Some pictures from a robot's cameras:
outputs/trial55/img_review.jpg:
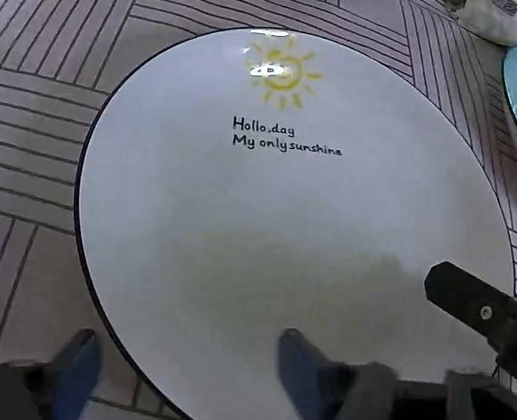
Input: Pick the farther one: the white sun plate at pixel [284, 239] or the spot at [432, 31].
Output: spot at [432, 31]
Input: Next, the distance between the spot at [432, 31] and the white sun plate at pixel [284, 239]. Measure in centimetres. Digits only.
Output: 24.0
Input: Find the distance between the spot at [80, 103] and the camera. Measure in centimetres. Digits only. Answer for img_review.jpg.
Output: 22.7
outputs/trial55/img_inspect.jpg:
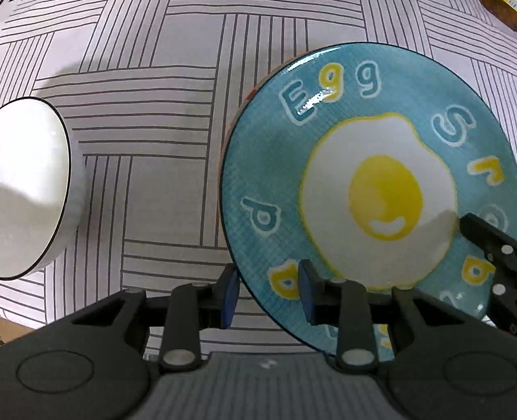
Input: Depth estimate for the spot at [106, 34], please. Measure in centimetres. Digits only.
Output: 22.0
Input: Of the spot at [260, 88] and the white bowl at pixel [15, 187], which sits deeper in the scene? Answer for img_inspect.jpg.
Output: white bowl at pixel [15, 187]
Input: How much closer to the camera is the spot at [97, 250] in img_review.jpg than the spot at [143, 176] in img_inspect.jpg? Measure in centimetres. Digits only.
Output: 3.0
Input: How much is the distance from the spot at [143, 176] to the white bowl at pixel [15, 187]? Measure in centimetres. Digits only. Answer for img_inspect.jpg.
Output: 11.8
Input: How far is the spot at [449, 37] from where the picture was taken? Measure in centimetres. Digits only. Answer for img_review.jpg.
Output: 36.4
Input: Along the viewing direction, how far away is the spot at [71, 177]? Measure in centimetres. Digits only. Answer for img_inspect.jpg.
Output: 14.5
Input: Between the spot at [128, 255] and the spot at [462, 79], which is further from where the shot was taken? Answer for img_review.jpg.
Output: spot at [462, 79]
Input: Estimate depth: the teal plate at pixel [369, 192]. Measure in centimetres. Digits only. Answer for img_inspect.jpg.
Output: 18.6
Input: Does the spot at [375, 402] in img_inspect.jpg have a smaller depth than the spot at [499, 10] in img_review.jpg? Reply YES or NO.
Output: YES
